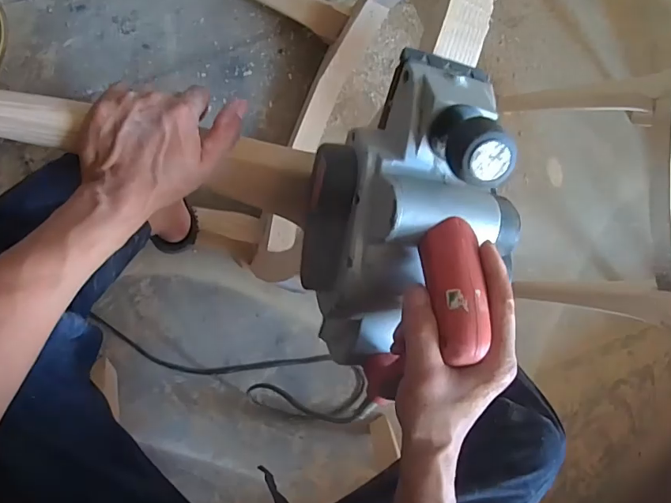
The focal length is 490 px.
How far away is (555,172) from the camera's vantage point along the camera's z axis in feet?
3.340

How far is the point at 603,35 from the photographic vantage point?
1.024 meters

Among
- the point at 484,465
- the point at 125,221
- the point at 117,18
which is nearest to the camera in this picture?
the point at 125,221

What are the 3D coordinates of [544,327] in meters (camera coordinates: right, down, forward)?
(0.481, 0.163, 1.039)

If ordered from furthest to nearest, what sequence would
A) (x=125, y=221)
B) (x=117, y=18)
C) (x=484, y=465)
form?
(x=117, y=18) → (x=484, y=465) → (x=125, y=221)

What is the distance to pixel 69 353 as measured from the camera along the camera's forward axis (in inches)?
12.86

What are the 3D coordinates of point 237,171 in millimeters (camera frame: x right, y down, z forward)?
(-74, -62, 363)

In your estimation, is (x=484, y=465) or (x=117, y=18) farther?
(x=117, y=18)

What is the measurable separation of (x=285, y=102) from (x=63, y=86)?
40.0 cm

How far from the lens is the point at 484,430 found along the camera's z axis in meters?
0.497

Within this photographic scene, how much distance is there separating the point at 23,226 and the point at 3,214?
0.046m

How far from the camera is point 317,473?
2.901 ft

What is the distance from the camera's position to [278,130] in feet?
2.775

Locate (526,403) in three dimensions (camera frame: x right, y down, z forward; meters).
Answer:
(0.236, 0.180, 0.542)

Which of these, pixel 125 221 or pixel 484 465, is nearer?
pixel 125 221

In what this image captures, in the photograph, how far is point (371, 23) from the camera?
2.457 ft

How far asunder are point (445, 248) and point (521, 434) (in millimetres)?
309

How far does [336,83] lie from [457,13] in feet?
1.442

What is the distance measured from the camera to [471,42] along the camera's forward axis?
39.2cm

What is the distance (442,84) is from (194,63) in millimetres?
604

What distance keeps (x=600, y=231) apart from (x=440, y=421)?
986 millimetres

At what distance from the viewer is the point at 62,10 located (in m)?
0.699
